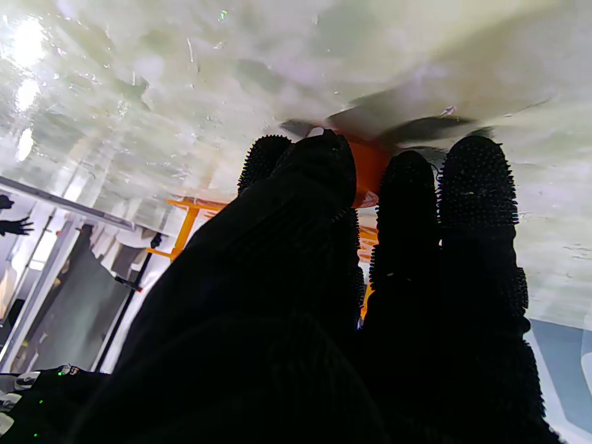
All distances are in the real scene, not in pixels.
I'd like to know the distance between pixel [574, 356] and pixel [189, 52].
635 mm
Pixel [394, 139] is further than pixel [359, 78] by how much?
23 mm
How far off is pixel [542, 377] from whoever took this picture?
491 mm
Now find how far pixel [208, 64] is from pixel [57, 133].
192 mm
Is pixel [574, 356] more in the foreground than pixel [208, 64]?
no
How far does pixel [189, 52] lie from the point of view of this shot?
98 mm
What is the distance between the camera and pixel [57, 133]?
237 mm
